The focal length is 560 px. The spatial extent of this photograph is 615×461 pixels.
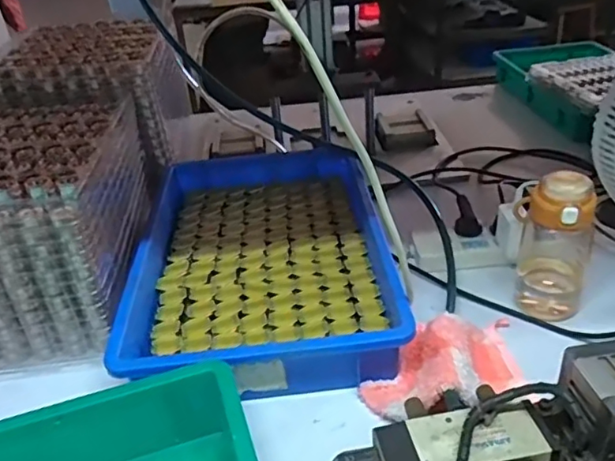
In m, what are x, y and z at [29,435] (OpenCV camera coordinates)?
(-0.229, 0.169, 0.467)

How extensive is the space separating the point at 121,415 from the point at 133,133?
43.2cm

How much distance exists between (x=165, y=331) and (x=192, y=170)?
13.38 inches

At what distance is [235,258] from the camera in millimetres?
713

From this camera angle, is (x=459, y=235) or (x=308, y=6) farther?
(x=308, y=6)

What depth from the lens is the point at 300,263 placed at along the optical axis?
2.271 feet

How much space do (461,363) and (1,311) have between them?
473 millimetres

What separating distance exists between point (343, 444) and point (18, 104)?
65.4cm

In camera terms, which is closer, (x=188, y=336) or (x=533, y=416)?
(x=533, y=416)

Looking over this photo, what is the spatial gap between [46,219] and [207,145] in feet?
1.612

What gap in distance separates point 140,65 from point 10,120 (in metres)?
0.189

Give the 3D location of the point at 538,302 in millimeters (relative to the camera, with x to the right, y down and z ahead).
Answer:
(271, 85, 651)

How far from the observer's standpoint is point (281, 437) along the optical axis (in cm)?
52.6

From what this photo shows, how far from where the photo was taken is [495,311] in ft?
2.123

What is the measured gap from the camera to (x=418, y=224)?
2.496 ft

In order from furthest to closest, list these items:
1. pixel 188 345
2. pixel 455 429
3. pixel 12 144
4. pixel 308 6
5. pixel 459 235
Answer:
1. pixel 308 6
2. pixel 459 235
3. pixel 12 144
4. pixel 188 345
5. pixel 455 429

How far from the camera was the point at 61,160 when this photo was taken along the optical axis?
62.7cm

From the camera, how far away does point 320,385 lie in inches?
21.90

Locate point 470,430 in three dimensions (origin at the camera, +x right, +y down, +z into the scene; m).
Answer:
(0.120, 0.147, 0.408)

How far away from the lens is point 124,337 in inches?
22.21

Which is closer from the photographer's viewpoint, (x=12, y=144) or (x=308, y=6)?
(x=12, y=144)

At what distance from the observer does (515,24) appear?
2546 mm

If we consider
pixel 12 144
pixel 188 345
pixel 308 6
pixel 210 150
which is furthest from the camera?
pixel 210 150
